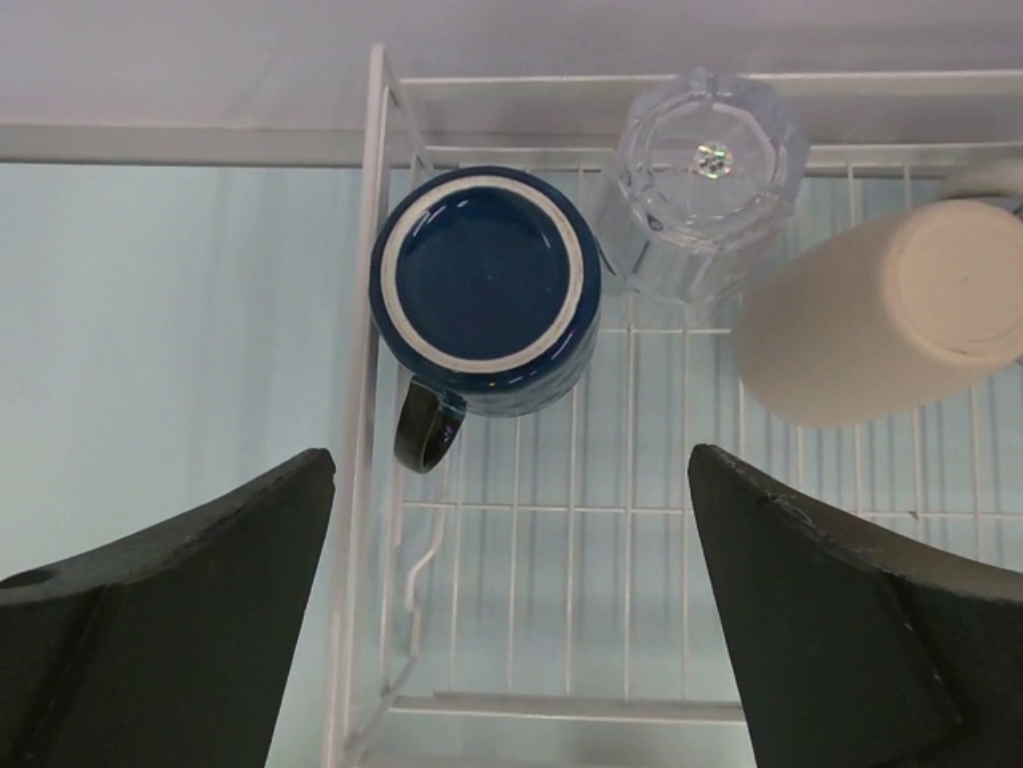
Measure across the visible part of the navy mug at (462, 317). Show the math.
True size ≈ 7.7 cm
Endpoints: (380, 331), (599, 294)
Apparent size = √((599 - 380)² + (331 - 294)²) = 222 px
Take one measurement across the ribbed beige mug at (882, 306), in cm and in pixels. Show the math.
True size ≈ 6.4 cm
Endpoints: (861, 225), (909, 406)
Apparent size = √((909 - 861)² + (406 - 225)²) = 187 px
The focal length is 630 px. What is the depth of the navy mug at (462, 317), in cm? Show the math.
Depth = focal length × true size / apparent size = 630 × 7.7 / 222 = 21.9 cm
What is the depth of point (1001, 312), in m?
0.184
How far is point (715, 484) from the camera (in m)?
0.132
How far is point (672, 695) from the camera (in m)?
0.316
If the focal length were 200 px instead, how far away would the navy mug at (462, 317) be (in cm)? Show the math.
Depth = focal length × true size / apparent size = 200 × 7.7 / 222 = 6.9 cm
